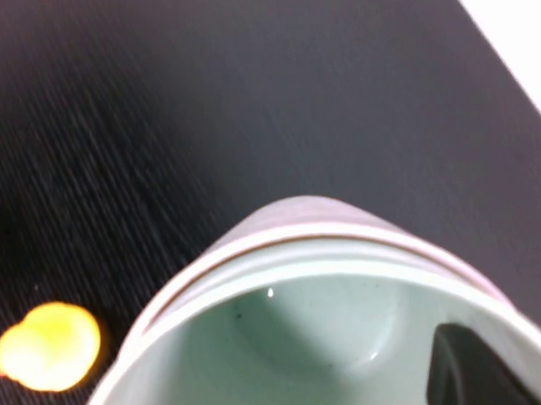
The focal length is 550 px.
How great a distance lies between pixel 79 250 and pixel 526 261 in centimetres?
29.1

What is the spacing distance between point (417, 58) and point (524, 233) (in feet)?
0.485

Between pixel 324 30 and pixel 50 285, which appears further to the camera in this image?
pixel 324 30

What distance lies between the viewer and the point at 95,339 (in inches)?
12.28

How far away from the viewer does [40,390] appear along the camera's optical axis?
0.307 metres

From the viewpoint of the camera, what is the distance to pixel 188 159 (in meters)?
0.367

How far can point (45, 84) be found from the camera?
1.223ft

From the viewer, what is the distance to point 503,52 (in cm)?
42.5

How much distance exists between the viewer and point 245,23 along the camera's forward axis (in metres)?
0.411

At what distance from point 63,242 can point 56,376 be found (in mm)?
84

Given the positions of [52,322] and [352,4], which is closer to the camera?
[52,322]

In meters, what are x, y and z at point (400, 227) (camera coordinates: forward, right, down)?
(0.366, 0.086, 0.017)

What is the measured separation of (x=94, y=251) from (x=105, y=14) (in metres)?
0.178

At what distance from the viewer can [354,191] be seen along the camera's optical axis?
37.1cm

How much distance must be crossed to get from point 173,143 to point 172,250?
75mm

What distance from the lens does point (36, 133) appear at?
359mm

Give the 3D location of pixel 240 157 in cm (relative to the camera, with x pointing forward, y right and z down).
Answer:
(37.2, -2.0, -3.1)

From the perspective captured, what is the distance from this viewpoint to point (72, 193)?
34.7 cm

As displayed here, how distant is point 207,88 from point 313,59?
0.082m

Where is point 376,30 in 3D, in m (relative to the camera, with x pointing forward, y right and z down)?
(0.422, 0.080, -0.131)
